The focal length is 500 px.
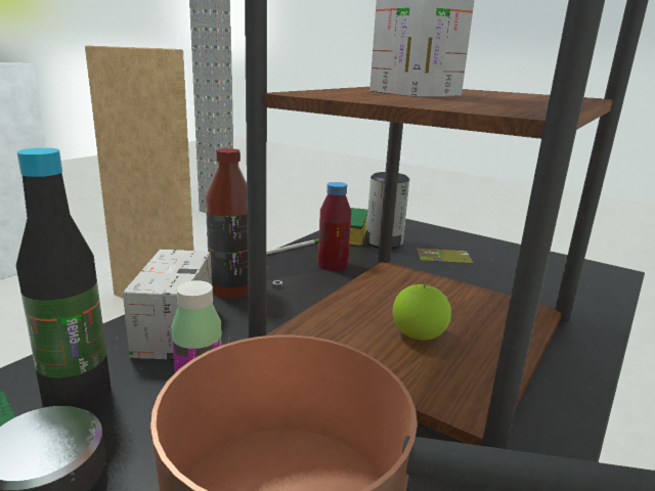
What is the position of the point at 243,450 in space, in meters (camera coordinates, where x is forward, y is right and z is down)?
(0.410, -0.069, 0.168)

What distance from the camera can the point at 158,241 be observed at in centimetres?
196.3

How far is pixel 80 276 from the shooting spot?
1.351 ft

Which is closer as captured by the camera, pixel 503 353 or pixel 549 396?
pixel 503 353

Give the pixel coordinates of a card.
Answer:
(444, 256)

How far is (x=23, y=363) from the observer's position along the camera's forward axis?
510 millimetres

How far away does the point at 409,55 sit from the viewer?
0.480 meters

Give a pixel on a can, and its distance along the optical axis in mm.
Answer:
(43, 452), 356 mm

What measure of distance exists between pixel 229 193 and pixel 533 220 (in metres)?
0.384

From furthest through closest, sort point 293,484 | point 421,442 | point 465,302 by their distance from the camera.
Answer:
point 465,302 → point 293,484 → point 421,442

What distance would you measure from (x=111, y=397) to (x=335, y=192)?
1.337 feet

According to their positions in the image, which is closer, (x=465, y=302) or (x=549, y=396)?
(x=549, y=396)

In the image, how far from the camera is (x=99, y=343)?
447mm

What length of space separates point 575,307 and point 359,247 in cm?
34.3

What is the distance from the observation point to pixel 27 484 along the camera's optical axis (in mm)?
332

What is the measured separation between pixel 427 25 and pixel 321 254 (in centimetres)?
38.6

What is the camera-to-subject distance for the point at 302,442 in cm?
42.3

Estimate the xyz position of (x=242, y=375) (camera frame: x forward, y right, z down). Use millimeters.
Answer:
(406, -70, 106)

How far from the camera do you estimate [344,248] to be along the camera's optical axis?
2.501ft

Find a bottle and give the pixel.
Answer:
(335, 228)
